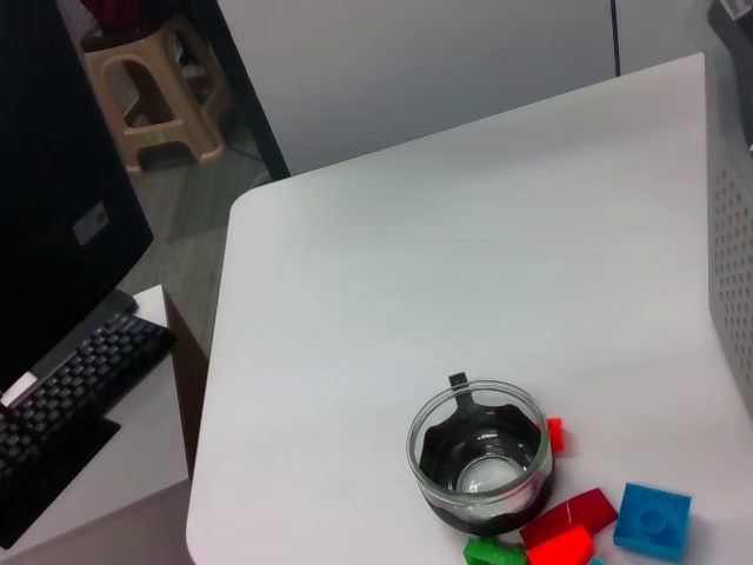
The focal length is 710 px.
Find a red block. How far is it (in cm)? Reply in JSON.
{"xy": [590, 511], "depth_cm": 36.3}
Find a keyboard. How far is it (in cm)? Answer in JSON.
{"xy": [42, 424], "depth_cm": 81.8}
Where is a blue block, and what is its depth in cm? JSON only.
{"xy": [654, 517], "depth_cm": 35.2}
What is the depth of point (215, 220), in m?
2.133
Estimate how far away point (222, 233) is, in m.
2.071
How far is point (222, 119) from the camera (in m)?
2.552
